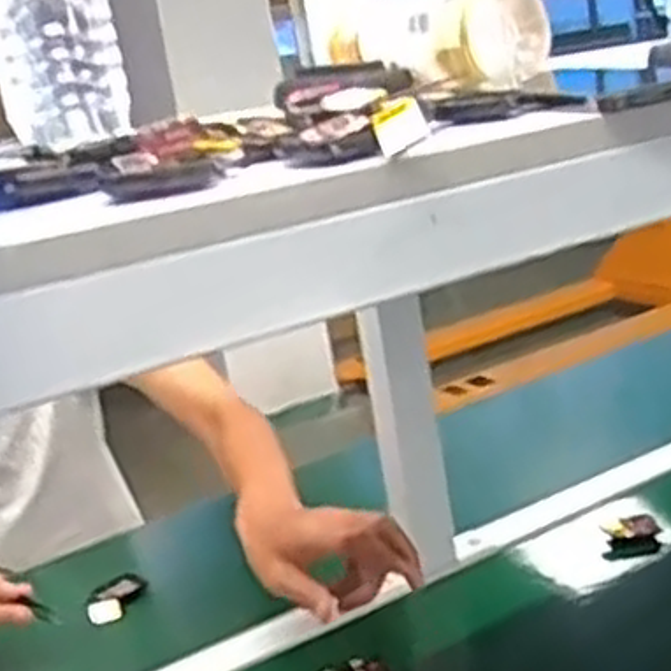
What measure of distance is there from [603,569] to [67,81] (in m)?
0.594

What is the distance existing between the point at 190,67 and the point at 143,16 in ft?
0.512

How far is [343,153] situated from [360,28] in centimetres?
34.5

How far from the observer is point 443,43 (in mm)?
694

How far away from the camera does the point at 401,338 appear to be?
90.7 centimetres

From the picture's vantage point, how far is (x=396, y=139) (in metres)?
0.445

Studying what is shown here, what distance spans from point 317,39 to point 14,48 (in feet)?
0.899

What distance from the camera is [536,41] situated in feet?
2.254

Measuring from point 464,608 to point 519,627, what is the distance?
51 mm

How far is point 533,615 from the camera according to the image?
988 millimetres

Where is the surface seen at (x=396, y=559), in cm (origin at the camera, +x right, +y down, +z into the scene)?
(4.6, 16.3, 84.1)

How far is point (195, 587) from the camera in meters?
1.303

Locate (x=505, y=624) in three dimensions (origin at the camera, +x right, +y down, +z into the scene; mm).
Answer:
(149, 252, 993)

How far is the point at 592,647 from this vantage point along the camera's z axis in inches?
38.23

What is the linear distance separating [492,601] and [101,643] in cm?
33.9

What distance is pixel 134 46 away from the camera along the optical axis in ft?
9.078

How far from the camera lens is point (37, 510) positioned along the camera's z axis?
123.3cm

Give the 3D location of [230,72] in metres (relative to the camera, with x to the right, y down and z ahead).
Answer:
(-0.244, -0.627, 2.730)

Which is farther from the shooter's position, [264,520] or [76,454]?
[76,454]
